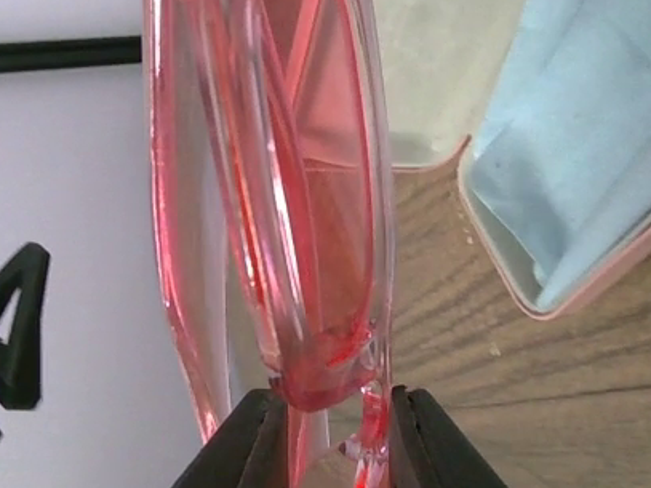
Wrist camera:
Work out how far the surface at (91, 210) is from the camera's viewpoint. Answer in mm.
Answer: Approx. 777 mm
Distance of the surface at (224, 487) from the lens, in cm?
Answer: Approx. 6.7 cm
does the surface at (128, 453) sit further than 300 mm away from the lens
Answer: Yes
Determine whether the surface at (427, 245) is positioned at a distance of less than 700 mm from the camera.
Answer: Yes
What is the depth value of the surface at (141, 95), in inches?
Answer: Approx. 33.3 in
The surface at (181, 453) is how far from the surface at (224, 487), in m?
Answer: Approx. 0.706 m
